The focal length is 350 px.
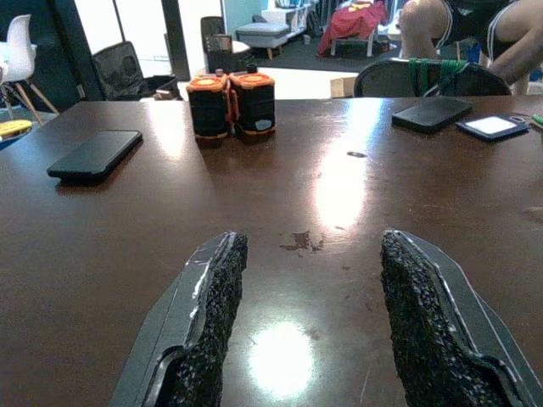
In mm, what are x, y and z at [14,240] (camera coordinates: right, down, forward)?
(-262, 34, 357)

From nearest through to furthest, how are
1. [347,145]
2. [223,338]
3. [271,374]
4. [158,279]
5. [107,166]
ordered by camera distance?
[223,338], [271,374], [158,279], [107,166], [347,145]

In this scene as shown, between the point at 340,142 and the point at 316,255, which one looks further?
the point at 340,142

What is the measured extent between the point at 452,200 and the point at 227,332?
371mm

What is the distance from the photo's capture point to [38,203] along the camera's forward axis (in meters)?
0.41

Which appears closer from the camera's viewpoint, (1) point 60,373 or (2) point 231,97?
(1) point 60,373

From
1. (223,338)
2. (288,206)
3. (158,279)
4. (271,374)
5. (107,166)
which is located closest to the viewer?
(223,338)

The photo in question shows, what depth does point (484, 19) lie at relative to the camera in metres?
1.11

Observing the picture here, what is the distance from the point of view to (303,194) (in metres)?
0.41

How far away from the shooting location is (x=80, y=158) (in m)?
0.48

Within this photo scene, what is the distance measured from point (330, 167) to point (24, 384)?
1.229ft

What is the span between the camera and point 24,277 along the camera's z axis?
311mm

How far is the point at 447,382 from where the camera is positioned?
0.06 meters

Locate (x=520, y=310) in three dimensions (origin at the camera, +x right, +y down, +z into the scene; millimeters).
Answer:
(184, 77, 264)

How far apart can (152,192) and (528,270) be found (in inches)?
15.45

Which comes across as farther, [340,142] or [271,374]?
[340,142]

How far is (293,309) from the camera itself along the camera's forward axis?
0.27 metres

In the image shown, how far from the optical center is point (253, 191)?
0.42 metres

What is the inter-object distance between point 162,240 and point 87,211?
0.12 meters

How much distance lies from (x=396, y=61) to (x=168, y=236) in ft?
2.62

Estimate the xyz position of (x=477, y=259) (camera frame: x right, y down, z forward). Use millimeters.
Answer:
(181, 46, 312)

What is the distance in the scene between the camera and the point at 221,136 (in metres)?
0.56

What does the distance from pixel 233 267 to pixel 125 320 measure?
21.1 cm
